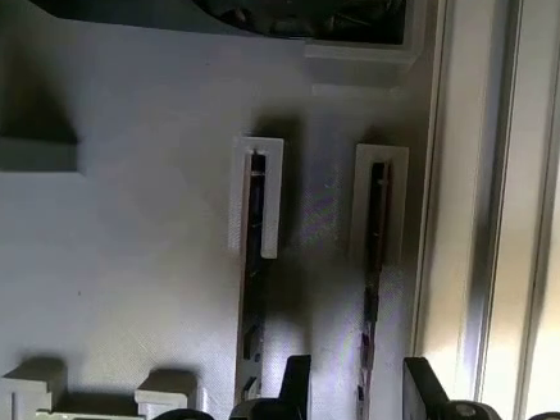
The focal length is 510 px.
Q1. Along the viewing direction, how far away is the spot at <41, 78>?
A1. 17.4 centimeters

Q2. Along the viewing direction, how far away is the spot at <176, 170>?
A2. 17.2 centimeters

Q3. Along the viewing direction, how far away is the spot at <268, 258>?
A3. 16.2 centimeters

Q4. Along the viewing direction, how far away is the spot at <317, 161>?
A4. 16.7 centimeters

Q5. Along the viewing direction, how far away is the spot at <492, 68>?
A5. 16.3 centimeters

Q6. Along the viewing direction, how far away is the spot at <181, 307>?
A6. 17.7 centimeters

